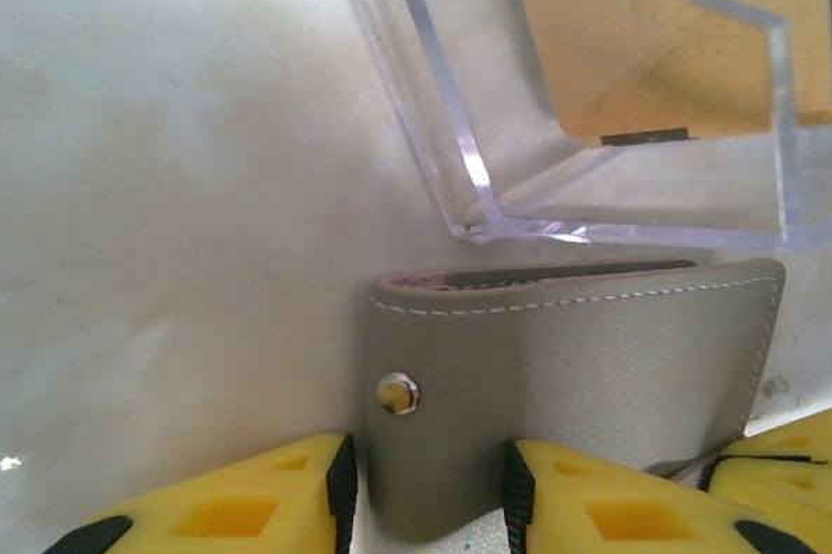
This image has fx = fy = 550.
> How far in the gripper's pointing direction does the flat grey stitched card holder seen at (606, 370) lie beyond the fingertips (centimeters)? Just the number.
0.7
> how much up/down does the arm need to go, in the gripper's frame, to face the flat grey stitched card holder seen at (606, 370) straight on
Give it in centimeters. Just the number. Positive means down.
-1.5
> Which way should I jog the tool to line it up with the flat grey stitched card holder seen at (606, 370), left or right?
right
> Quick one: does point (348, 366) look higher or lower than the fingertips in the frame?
higher
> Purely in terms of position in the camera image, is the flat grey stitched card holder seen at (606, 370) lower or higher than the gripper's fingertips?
higher
